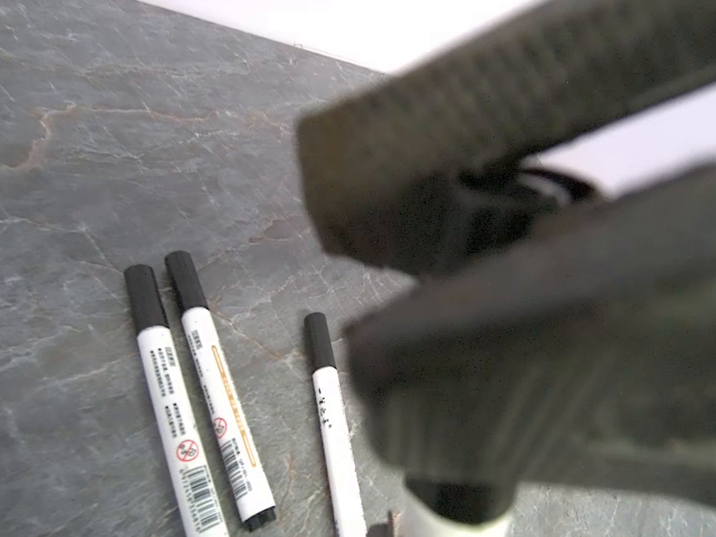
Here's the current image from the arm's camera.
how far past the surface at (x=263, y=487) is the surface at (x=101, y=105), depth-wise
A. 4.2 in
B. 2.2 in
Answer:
A. 4.2 in
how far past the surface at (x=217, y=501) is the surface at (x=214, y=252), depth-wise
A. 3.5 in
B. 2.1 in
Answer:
A. 3.5 in
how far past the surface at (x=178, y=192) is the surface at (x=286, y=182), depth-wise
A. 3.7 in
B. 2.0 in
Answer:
B. 2.0 in
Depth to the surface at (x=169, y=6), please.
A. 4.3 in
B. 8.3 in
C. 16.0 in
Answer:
C. 16.0 in
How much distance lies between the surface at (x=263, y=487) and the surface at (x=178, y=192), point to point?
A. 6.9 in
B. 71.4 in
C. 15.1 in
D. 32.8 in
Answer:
A. 6.9 in
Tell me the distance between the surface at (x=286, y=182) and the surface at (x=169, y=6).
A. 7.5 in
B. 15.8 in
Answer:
A. 7.5 in
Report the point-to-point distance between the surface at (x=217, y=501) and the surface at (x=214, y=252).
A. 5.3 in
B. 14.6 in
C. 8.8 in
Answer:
A. 5.3 in
